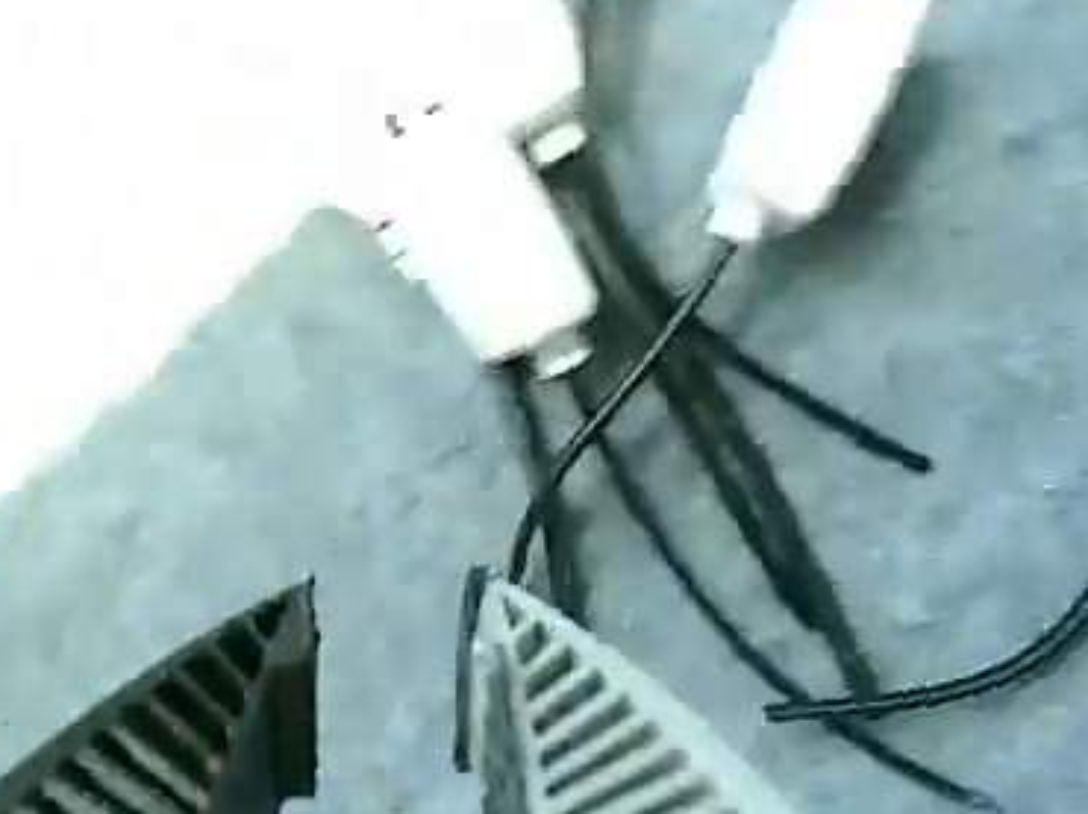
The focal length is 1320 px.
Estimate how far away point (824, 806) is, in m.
0.274
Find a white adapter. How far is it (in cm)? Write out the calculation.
Location: (824, 92)
Opposite edges: (753, 76), (875, 141)
Apparent size = √((875 − 753)² + (141 − 76)²) = 138 px
Actual size ≈ 2.6 cm
Depth = focal length × actual size / apparent size = 1320 × 2.6 / 138 = 24.9 cm
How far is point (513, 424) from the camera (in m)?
0.282
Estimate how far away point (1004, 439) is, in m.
0.264
